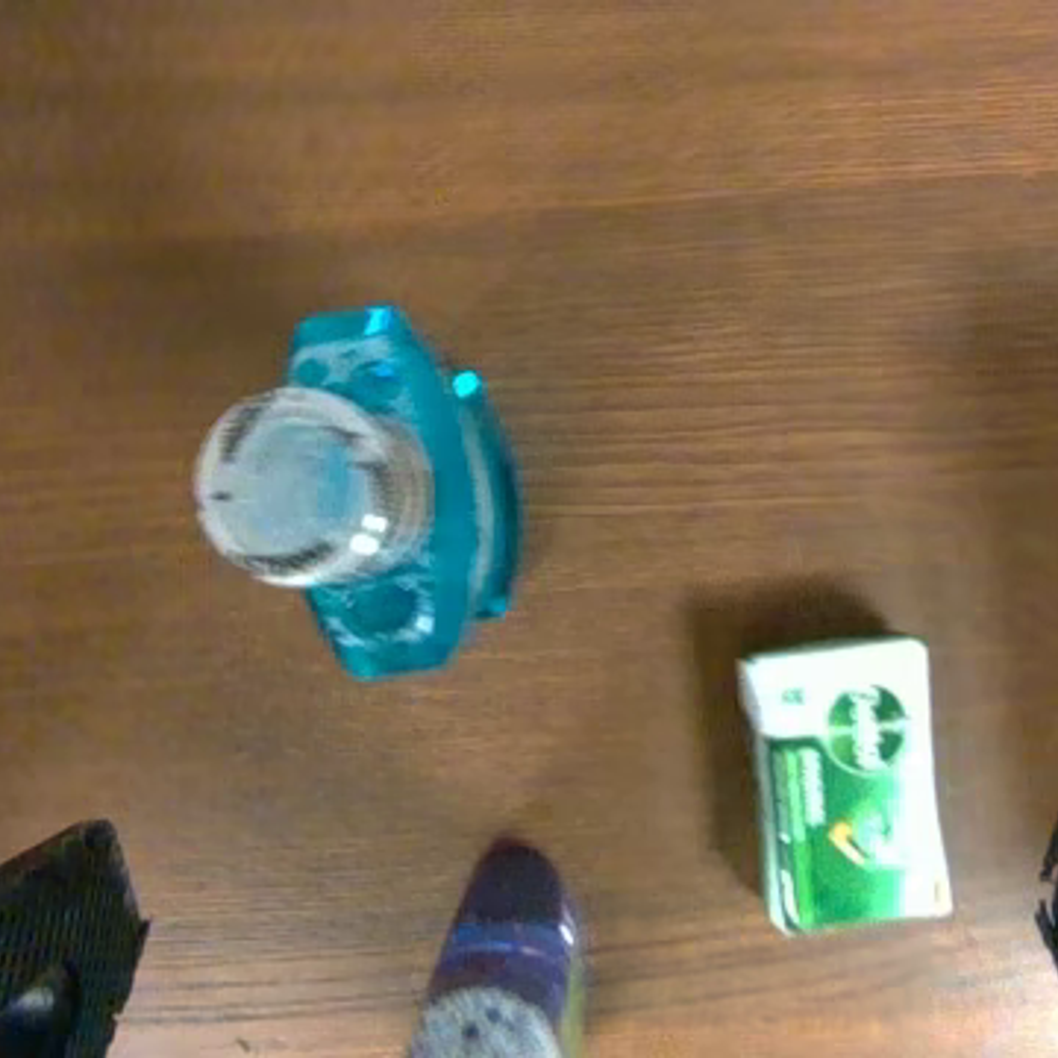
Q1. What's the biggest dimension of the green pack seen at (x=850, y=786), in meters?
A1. 0.090 m.

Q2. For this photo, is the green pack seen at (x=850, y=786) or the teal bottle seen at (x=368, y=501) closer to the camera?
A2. The teal bottle.

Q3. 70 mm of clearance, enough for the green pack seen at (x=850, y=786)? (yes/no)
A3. Yes.

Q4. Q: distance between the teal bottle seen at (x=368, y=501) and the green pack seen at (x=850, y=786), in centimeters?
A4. 20.4 cm.

